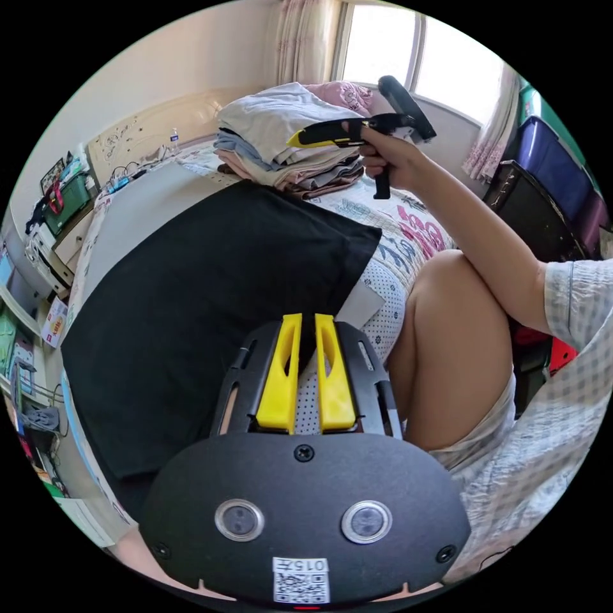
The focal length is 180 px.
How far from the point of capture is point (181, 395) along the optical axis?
150 millimetres

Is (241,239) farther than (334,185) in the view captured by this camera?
No

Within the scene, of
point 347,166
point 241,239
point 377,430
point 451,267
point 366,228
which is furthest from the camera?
point 347,166

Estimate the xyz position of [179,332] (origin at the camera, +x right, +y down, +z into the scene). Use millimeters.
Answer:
(-159, 25, 186)

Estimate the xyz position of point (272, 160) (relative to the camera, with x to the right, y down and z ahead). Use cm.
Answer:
(-8.8, -37.8, 34.7)

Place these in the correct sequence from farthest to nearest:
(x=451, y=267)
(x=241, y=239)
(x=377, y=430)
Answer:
(x=241, y=239) > (x=451, y=267) > (x=377, y=430)

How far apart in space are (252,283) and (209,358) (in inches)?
4.22

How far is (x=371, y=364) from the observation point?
0.08 metres

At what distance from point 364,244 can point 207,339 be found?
0.941 feet

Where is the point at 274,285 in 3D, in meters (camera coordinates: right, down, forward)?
(-0.044, -0.034, 0.226)

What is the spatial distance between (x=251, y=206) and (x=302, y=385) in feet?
1.12

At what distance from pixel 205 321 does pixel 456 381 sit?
0.34 metres

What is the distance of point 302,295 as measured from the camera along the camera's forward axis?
0.726 ft

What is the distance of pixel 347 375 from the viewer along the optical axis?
0.08 meters

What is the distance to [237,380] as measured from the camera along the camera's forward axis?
0.243ft

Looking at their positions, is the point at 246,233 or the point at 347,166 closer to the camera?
the point at 246,233

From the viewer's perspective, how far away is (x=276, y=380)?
7.6cm

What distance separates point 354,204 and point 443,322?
34.9cm

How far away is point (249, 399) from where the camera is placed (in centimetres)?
6.6

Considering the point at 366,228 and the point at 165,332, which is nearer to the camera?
the point at 165,332

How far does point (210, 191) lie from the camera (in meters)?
0.40

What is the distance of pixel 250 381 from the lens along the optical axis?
73mm

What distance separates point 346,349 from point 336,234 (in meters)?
0.25
